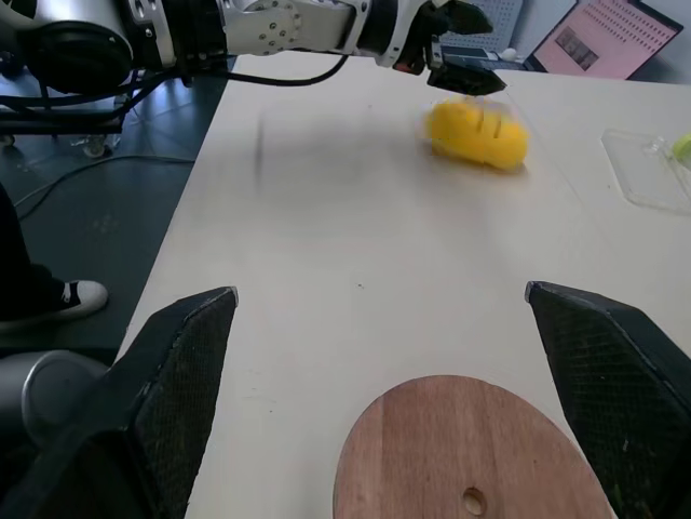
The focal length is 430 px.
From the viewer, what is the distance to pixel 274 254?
0.328 m

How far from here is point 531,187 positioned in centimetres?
43.2

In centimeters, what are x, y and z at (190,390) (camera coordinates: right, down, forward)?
(-2.6, 2.2, 7.3)

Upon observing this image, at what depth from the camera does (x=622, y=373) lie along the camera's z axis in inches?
2.70

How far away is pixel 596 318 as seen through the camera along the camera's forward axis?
0.076 m

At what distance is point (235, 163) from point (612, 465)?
38.7 centimetres

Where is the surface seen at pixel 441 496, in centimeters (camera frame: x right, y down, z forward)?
(5.0, 11.8, 21.1)

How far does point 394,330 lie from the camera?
289 mm

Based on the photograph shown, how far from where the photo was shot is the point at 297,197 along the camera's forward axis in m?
0.379

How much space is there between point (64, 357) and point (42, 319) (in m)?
0.880

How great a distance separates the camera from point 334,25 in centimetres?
35.1

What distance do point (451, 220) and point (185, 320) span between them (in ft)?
1.095

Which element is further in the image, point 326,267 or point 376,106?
point 376,106

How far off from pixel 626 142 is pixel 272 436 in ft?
1.802

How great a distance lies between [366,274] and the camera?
1.060 feet

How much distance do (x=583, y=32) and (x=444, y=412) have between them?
1.026 m

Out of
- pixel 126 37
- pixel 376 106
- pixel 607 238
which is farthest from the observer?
pixel 376 106

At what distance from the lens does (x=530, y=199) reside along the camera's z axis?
41.8 centimetres

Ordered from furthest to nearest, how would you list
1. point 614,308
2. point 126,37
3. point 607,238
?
point 607,238 > point 126,37 > point 614,308

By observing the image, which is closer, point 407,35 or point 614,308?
point 614,308

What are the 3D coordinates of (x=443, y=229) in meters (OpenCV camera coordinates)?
(0.090, -0.026, 0.371)

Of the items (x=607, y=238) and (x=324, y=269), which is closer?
(x=324, y=269)

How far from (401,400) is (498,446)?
0.187 ft
